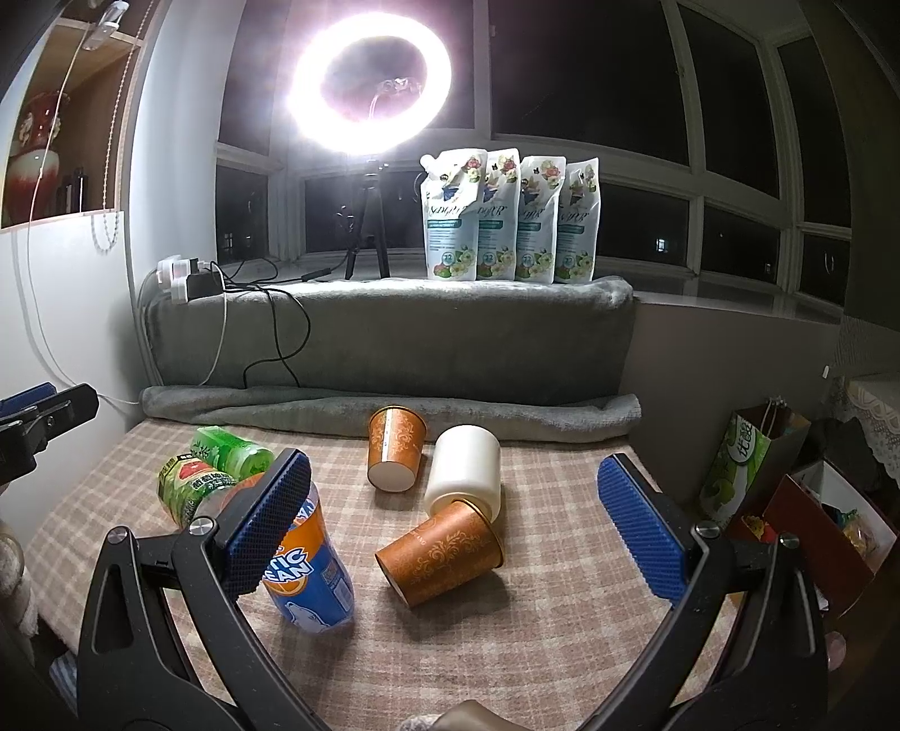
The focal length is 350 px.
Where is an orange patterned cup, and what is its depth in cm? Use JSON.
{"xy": [395, 452], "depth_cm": 34.5}
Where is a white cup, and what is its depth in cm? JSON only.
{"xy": [463, 469], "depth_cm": 29.9}
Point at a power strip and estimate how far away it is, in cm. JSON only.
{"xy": [186, 280], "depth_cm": 44.1}
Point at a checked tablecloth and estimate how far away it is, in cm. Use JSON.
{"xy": [562, 618], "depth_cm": 20.2}
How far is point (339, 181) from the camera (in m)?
1.10
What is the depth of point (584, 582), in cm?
23.3
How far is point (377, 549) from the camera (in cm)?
28.1
